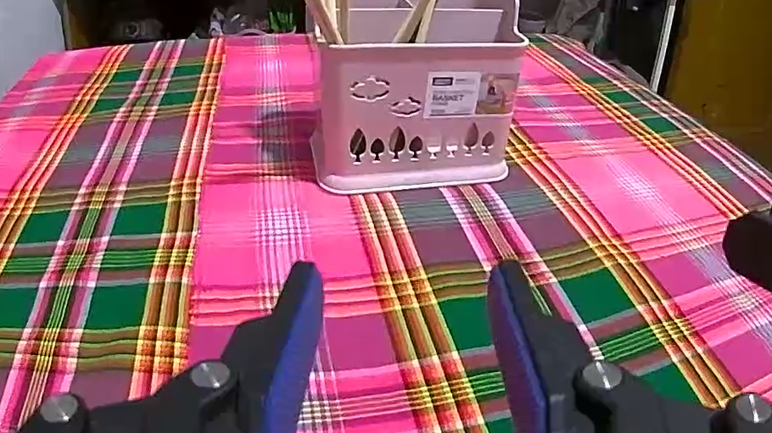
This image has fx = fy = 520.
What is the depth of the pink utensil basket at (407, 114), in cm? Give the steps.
Actual span ≈ 13.9 cm
Edges: (319, 83), (517, 85)
Span in pixels = √((517 - 319)² + (85 - 83)²) = 198 px
Distance = focal length · actual span / span in pixels = 520 · 13.9 / 198 = 36.5 cm
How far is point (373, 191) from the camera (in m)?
0.374
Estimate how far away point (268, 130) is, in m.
0.448
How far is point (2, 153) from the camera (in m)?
0.374
